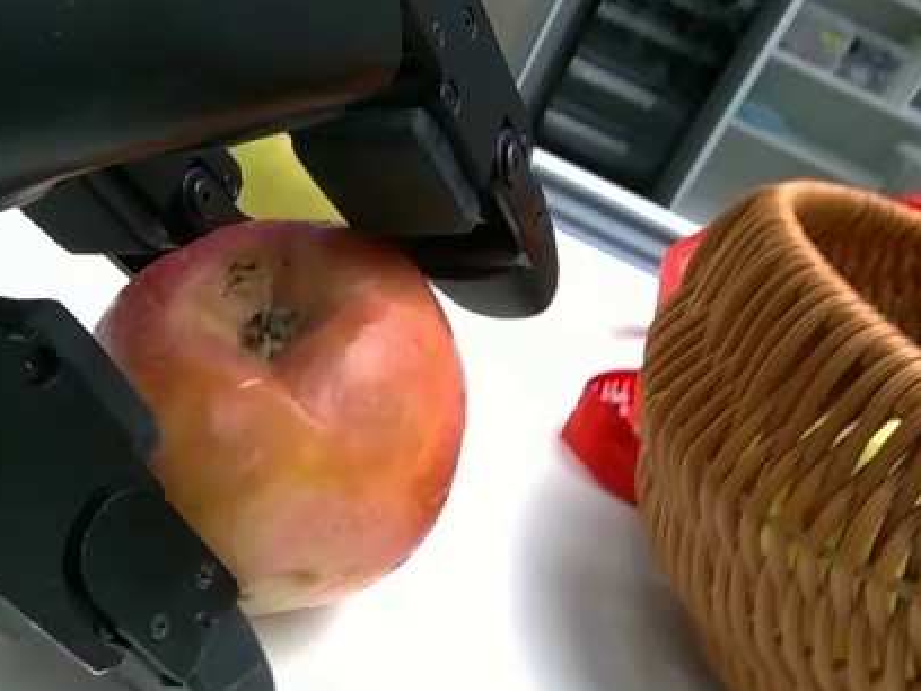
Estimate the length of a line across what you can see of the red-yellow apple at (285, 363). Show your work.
Actual size ~ 6.1 cm
Edges: (222, 228), (385, 575)
Size in pixels = sqrt((385 - 222)**2 + (575 - 228)**2) = 383 px
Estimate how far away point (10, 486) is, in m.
0.09
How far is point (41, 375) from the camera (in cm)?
9.1
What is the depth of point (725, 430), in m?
0.17
